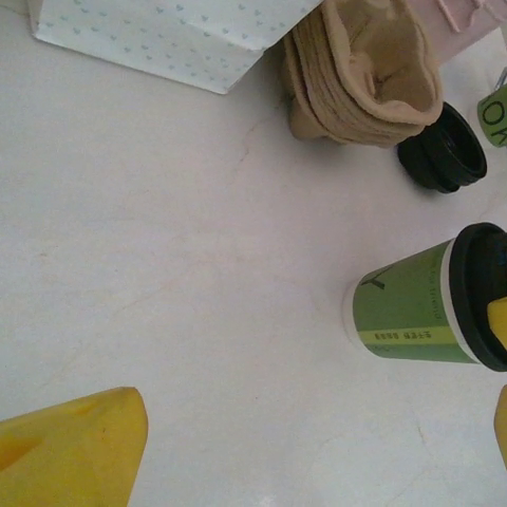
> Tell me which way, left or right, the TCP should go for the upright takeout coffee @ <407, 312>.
Right, I think.
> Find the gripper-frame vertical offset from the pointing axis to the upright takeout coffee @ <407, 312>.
Move the gripper 73 millimetres down.
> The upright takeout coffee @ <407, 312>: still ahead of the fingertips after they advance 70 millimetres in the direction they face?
yep
